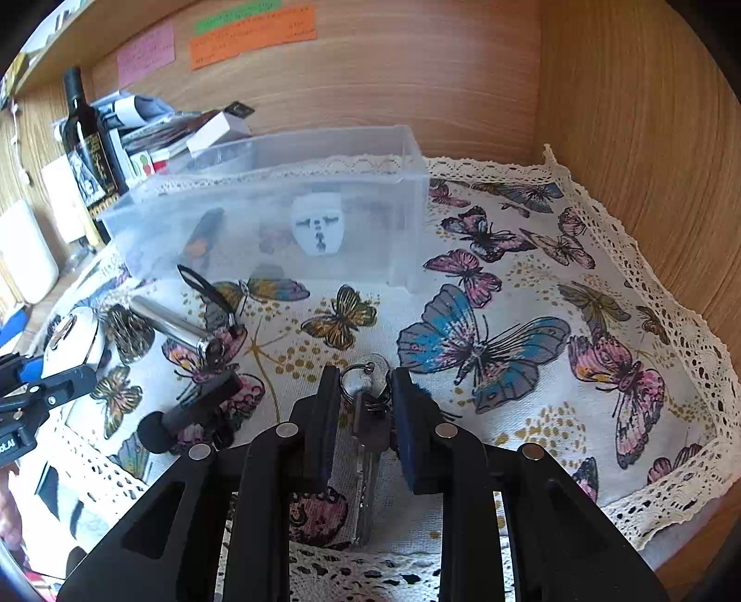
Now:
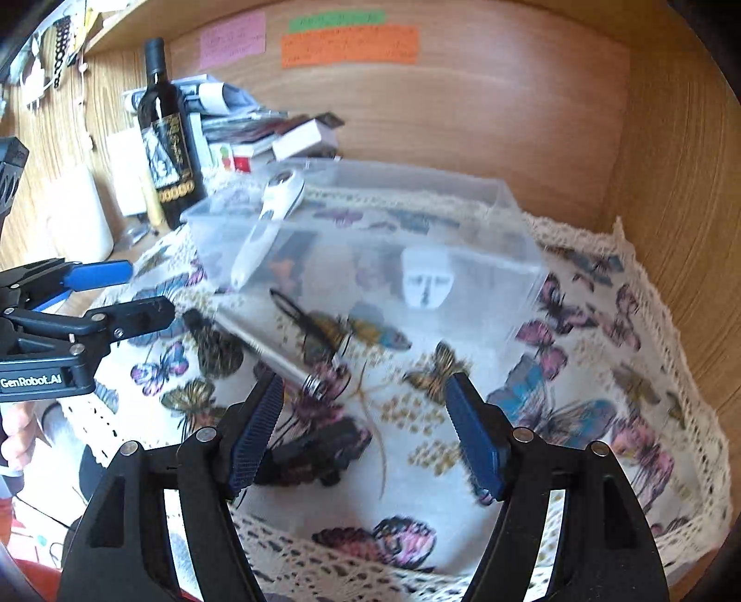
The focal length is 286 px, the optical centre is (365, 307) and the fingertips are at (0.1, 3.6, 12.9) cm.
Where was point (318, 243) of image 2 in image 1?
[225, 218]
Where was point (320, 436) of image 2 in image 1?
[203, 394]
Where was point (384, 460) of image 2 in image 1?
[277, 413]
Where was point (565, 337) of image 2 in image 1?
[497, 263]
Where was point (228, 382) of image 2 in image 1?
[141, 363]
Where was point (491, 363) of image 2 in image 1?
[402, 299]
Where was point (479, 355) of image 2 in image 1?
[388, 293]
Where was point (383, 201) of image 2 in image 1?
[296, 174]
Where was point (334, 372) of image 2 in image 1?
[228, 332]
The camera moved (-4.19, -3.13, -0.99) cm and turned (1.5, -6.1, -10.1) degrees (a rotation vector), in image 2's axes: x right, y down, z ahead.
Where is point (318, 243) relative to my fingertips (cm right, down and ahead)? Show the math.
Same point in image 1: (225, 218)
Lens distortion: too large to triangulate
Estimated depth ≈ 15.9 cm
Right of the camera = (x − centre x) × depth / focal length = (318 − 365) × 15.9 / 286 = -2.6 cm
Down from the camera = (y − centre y) × depth / focal length = (243 − 307) × 15.9 / 286 = -3.6 cm
From the fingertips = (right, down, depth) − fingertips = (-2.6, -3.6, 15.9) − (0.1, 3.6, 12.9) = (-2.7, -7.2, 3.0) cm
Between the fingers? no
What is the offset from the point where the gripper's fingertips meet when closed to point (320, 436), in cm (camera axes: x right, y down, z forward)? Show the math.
Same point in image 1: (203, 394)
Lens distortion: too large to triangulate
Estimated depth ≈ 13.0 cm
Right of the camera ≈ -2.2 cm
Down from the camera ≈ 6.4 cm
From the fingertips = (right, down, depth) − fingertips = (-2.2, 6.4, 13.0) − (0.1, 3.6, 12.9) = (-2.3, 2.8, 0.1) cm
Between the fingers? no
